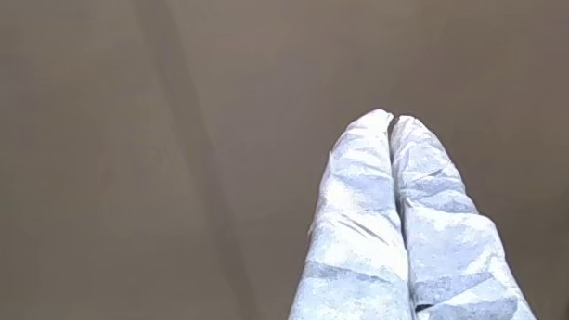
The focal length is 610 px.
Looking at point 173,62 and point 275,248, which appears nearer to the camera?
point 173,62

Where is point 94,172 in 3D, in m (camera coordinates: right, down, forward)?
(-0.204, 0.014, 0.680)

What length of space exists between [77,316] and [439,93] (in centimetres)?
59.1

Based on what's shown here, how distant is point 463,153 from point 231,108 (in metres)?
0.281

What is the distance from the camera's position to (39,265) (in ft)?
2.583

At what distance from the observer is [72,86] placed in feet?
1.945

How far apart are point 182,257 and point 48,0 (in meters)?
0.386

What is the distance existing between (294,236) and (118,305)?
27.7cm

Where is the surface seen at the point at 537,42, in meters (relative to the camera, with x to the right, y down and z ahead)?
(0.256, -0.120, 0.600)

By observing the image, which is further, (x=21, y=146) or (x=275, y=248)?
(x=275, y=248)

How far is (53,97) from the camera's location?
600 millimetres

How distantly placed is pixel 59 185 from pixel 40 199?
34 millimetres

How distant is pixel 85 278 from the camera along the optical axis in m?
0.816

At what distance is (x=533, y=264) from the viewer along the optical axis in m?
0.909

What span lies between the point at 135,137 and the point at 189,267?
0.245m

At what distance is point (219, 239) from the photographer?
0.787 m

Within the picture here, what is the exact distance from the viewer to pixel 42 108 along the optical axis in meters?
0.608

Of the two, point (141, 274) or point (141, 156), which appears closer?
point (141, 156)

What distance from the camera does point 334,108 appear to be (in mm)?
642

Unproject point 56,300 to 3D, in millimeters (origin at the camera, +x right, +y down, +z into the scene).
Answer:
(-303, 187, 844)

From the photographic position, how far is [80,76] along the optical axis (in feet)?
1.918
